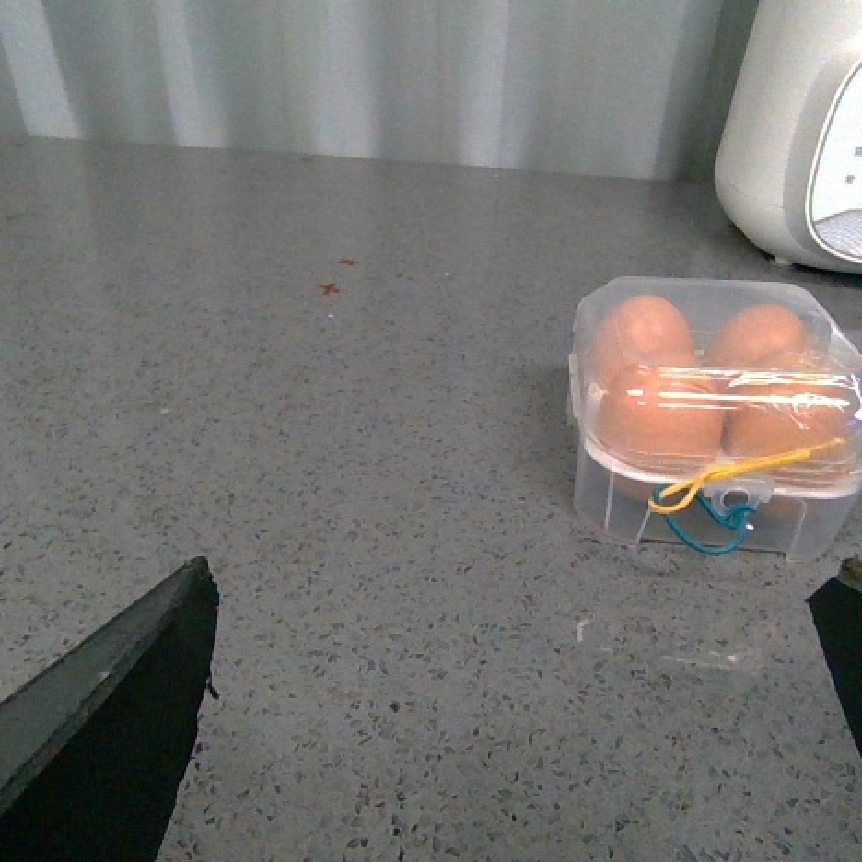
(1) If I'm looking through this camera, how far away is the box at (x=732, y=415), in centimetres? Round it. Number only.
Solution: 23
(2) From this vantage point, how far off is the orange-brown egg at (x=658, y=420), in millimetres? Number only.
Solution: 233
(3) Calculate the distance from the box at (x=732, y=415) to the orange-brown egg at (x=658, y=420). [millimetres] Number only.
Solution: 23
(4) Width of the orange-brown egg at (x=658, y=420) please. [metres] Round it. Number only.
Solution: 0.04
